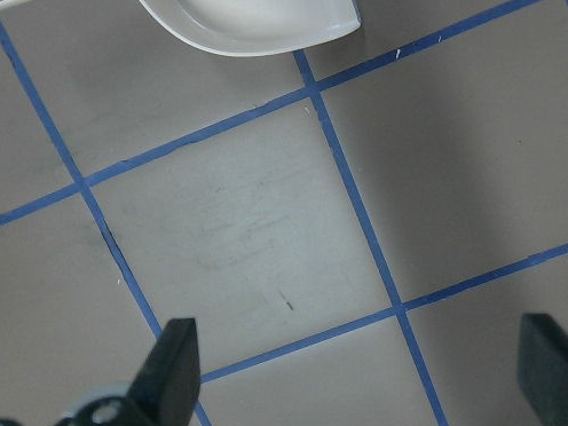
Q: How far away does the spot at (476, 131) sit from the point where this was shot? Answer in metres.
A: 0.485 m
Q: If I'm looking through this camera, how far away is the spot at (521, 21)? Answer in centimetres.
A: 45.4 cm
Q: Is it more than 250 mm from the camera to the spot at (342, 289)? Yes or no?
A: yes
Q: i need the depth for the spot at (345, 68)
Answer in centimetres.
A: 47.8 cm
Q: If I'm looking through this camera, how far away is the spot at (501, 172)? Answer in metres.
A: 0.494 m
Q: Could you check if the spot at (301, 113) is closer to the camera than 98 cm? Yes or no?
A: yes
